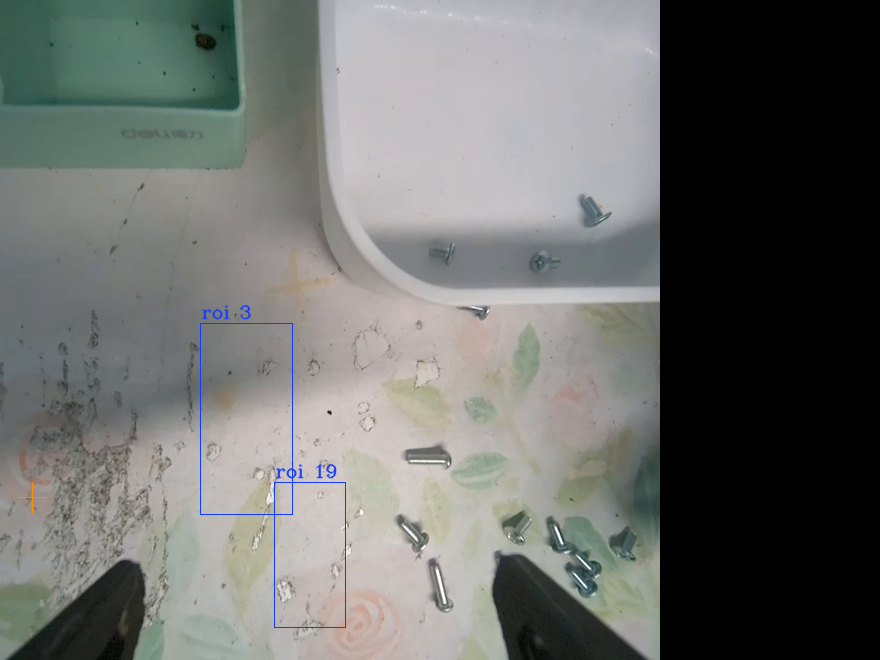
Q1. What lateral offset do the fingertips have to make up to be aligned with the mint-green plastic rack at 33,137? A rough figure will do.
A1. Best guess: 112 mm left.

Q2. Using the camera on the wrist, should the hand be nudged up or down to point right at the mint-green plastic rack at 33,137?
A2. Up, in the camera frame.

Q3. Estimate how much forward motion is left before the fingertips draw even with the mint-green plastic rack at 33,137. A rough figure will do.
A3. 101 mm from the fingertips.

